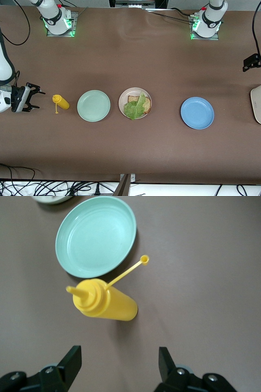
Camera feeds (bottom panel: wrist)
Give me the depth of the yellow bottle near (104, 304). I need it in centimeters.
18.3
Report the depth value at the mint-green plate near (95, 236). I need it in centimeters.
37.3
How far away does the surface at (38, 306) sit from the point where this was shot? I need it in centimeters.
38.7
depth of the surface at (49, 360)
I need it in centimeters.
34.9
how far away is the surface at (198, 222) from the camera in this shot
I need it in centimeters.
31.8
